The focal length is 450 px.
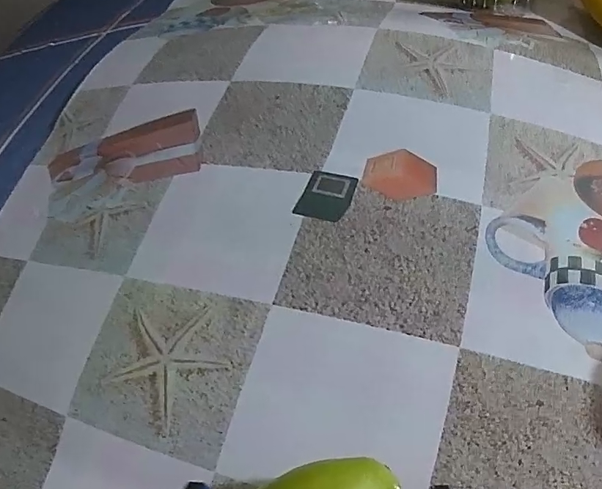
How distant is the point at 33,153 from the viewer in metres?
0.253

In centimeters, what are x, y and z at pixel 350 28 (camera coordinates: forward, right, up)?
(25.9, 2.8, 13.8)

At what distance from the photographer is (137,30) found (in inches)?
12.63

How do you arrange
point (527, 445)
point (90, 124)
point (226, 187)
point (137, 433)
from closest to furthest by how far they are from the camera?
1. point (527, 445)
2. point (137, 433)
3. point (226, 187)
4. point (90, 124)

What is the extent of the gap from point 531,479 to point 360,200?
121mm

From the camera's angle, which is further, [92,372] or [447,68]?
[447,68]

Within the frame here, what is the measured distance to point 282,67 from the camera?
241 mm

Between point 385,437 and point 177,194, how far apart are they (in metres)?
0.137

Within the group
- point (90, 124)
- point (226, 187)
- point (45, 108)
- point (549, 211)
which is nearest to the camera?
point (549, 211)

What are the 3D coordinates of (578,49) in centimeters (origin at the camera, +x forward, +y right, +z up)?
(23.6, 17.2, 14.2)

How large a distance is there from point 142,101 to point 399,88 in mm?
142

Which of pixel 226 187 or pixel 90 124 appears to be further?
pixel 90 124

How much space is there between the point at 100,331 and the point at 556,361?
172 millimetres

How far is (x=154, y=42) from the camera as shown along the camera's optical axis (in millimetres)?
288

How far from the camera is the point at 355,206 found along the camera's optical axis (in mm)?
180

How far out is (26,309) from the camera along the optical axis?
0.182 metres

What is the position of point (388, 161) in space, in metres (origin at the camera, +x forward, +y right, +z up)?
(0.191, 0.037, 0.037)

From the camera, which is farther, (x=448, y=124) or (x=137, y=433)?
(x=448, y=124)

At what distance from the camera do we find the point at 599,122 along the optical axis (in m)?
0.195

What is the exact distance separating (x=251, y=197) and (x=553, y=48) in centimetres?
21.2

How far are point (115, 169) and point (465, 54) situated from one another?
0.198 metres

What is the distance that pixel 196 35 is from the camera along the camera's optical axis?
0.283 m

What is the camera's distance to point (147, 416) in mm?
144
